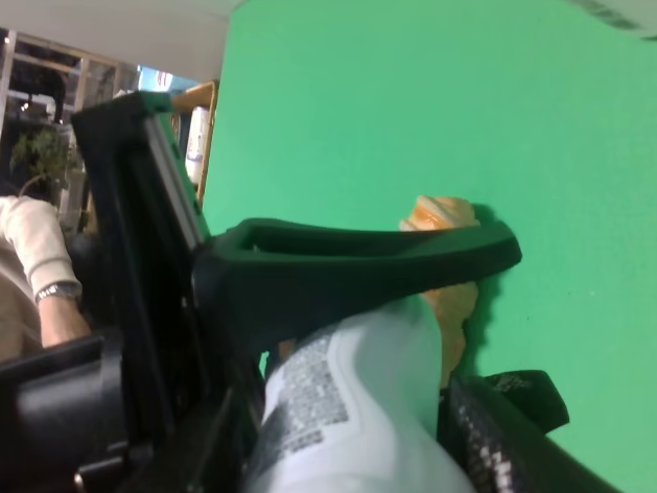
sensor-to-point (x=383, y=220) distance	0.434 m.
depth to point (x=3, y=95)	3.462 m.
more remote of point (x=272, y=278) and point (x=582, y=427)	Point (x=582, y=427).
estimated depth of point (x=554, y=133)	0.328 m.
